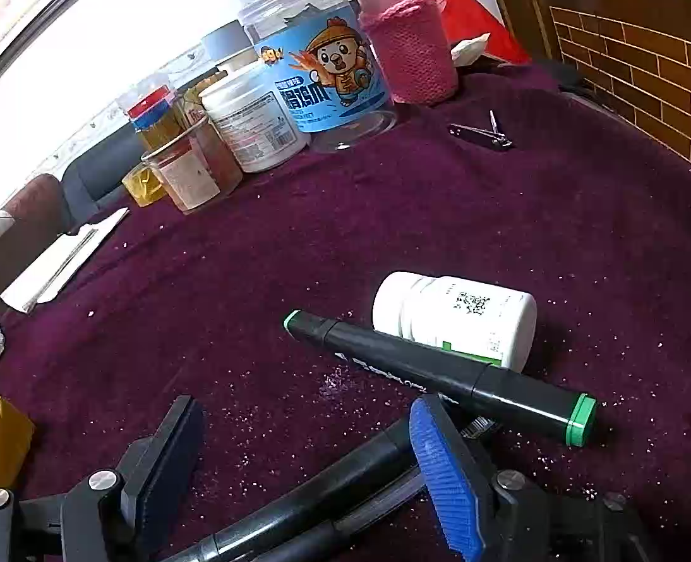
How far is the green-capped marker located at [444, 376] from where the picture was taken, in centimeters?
~12.1cm.
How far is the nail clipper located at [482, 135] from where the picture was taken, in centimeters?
~26.4cm.
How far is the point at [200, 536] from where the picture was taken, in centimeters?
~12.9cm.
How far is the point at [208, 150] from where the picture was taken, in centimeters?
~36.6cm.
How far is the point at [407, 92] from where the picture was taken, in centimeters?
~35.4cm.
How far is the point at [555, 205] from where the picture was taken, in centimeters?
~19.3cm.
